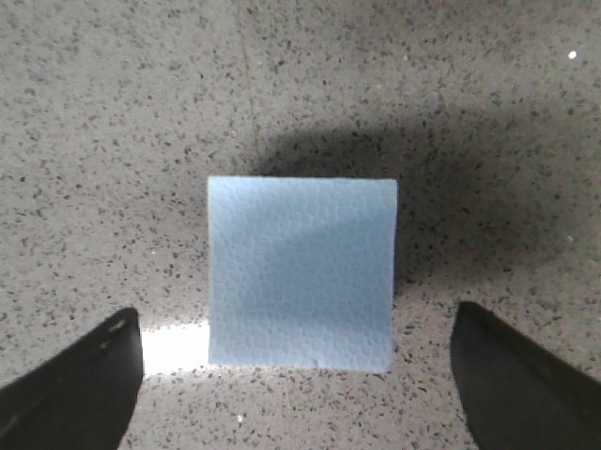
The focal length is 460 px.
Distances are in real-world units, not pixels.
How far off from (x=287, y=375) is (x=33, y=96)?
0.561 feet

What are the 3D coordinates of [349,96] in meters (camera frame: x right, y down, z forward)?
(0.023, -0.052, 0.203)

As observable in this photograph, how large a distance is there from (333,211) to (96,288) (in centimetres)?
12.7

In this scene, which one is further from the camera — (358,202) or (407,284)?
(407,284)

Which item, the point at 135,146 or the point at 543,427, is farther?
the point at 135,146

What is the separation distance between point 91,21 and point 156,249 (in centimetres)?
10.7

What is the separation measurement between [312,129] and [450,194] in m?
0.067

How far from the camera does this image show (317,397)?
0.208 m

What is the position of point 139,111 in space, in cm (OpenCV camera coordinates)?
(-7.1, -4.6, 20.9)

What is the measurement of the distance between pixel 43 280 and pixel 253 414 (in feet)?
0.372

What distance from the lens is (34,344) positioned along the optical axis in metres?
0.214

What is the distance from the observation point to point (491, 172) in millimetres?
201

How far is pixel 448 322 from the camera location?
20.3 cm

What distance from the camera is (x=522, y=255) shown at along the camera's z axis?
20.1 centimetres

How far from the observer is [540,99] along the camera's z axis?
19.9cm

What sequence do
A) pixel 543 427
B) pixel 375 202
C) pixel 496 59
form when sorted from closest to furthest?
pixel 543 427
pixel 375 202
pixel 496 59

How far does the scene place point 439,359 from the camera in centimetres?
20.4

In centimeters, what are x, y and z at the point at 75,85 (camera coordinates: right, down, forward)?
(-10.0, -5.8, 21.0)

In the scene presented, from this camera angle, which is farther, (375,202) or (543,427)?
(375,202)

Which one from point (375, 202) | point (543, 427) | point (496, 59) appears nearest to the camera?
point (543, 427)

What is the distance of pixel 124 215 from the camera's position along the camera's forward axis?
210mm

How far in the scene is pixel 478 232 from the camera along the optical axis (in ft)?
0.661

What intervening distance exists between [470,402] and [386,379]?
103mm
